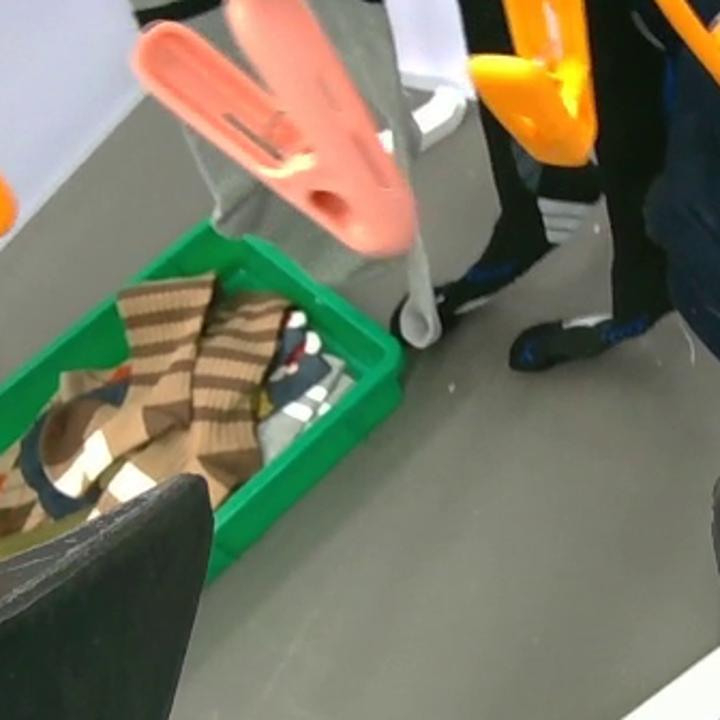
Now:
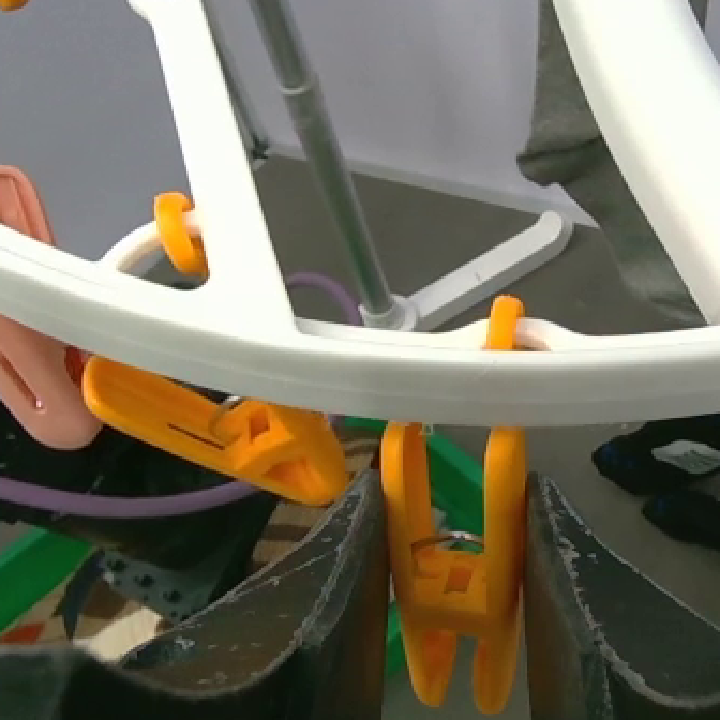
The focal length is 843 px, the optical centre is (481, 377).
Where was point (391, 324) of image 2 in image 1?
hidden
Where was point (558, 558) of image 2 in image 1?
on the gripper
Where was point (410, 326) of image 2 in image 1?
hidden
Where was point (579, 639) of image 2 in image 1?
on the gripper
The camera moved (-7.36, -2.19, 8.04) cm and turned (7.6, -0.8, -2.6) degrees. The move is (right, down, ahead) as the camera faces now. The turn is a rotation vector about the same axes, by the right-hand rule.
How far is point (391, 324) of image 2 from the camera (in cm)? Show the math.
Same point in image 1: hidden, so can't triangulate
Estimated depth ≈ 67.7 cm
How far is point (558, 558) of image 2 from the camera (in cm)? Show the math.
Same point in image 1: it moves with the camera, so can't triangulate
Estimated depth ≈ 10.3 cm
